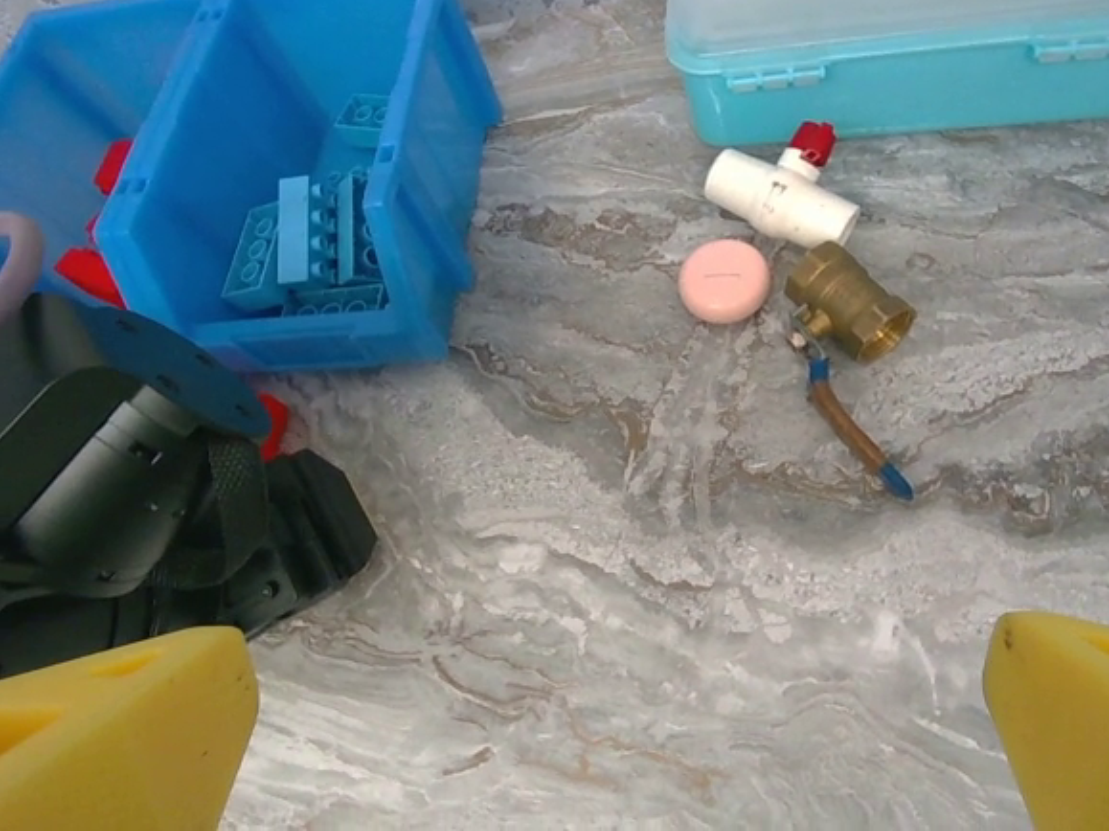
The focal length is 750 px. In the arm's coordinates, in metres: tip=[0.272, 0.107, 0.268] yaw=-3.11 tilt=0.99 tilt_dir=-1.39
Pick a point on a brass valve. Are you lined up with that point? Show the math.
Brass valve: pixel (845, 305)
Spot straight below the gripper: (758, 761)
Error right in the image ≈ 0.065 m
Error up in the image ≈ 0.193 m
Image right, in the arm's axes = (cos(yaw), sin(yaw)) = (cos(-3.11), sin(-3.11)) = (-1.000, -0.032)
Image up, in the arm's axes = (-sin(yaw), cos(yaw)) = (0.032, -1.000)
Move = error right × image right + error up × image up = 0.065 × (-1.000, -0.032) + 0.193 × (0.032, -1.000) = (-0.059, -0.195) m
New position = tip + move = (0.272, 0.107) + (-0.059, -0.195) = (0.213, -0.088) m
Length of the move = √((-0.059)² + (-0.195)²) = 0.204 m
Lined up (within 0.02 m)? 0.204 ≥ 0.02, so no
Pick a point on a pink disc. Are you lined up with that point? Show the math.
Pink disc: pixel (726, 274)
Spot straight below the gripper: (758, 761)
Error right in the image ≈ 0.010 m, after correcting for the viewing angle (in raw pixels, the point is left of the landing spot)
Error up in the image ≈ 0.230 m
Image right, in the arm's axes = (cos(yaw), sin(yaw)) = (cos(-3.11), sin(-3.11)) = (-1.000, -0.032)
Image up, in the arm's axes = (-sin(yaw), cos(yaw)) = (0.032, -1.000)
Move = error right × image right + error up × image up = 0.010 × (-1.000, -0.032) + 0.230 × (0.032, -1.000) = (-0.003, -0.230) m
New position = tip + move = (0.272, 0.107) + (-0.003, -0.230) = (0.269, -0.123) m
Length of the move = √((-0.003)² + (-0.230)²) = 0.230 m
Lined up (within 0.02 m)? 0.230 ≥ 0.02, so no
